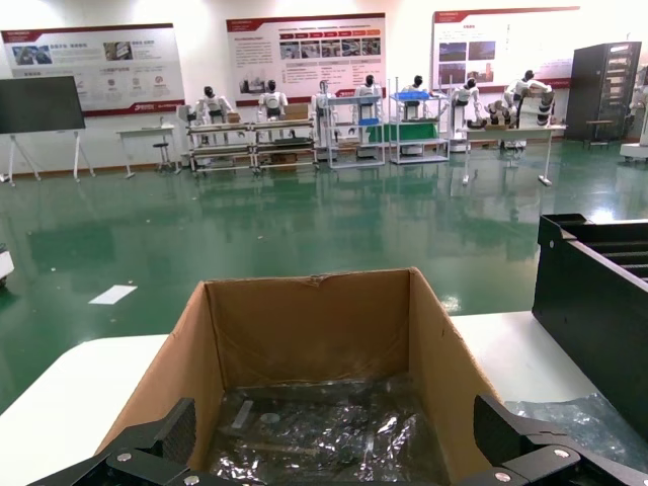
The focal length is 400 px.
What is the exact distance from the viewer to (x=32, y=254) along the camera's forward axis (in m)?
3.479

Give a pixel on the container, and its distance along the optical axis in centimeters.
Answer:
(592, 305), 46.0 centimeters

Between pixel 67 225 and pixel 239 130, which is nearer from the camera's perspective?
pixel 67 225

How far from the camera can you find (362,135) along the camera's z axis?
6.397 metres

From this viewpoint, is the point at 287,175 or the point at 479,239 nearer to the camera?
the point at 479,239

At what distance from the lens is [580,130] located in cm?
636.1

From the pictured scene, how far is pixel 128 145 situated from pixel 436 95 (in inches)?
197.22

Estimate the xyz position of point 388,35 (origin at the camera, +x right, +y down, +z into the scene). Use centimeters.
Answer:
(110.8, -339.2, 653.3)

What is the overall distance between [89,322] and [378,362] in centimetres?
237.6

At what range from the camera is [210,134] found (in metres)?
6.436

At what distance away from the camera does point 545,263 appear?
1.852ft

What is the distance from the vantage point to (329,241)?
130.21 inches

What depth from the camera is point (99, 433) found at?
1.425ft

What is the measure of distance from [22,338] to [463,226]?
127.28 inches

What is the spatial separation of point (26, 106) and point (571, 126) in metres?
8.422

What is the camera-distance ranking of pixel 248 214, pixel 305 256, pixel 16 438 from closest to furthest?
pixel 16 438 < pixel 305 256 < pixel 248 214

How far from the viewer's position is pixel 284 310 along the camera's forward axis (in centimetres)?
45.8

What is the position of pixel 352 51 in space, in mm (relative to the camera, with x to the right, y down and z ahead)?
(527, -3171, 6609)
